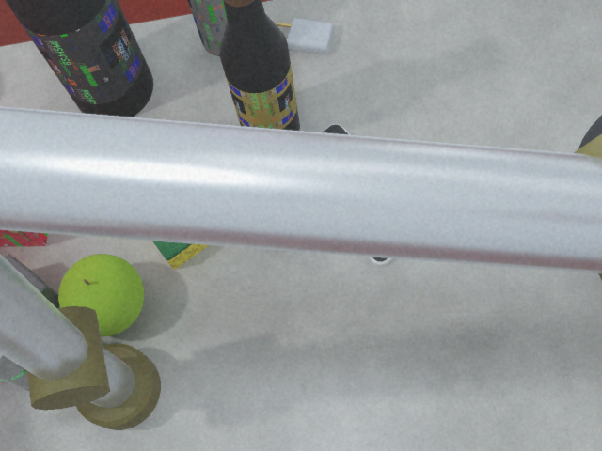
As far as I can tell, point column 114, row 40 is 68.0 cm from the camera.
In the real scene, the charger at pixel column 308, row 36 and point column 100, row 26 are separated by 23.1 cm, point to point.
From the viewpoint of this photo, point column 25, row 270 is 66.9 cm away.
The depth of point column 100, row 26 exceeds that of point column 93, row 135 by 41.3 cm.
Measured point to point, point column 593, row 271 and point column 488, row 271 are 42.7 cm apart.
From the camera, the charger at pixel column 308, row 36 is more distant than point column 593, row 271 by 51.6 cm.
The picture puts point column 488, row 271 at a depth of 68.8 cm.
The estimated distance from point column 133, row 68 to point column 114, row 40 is 5.2 cm.
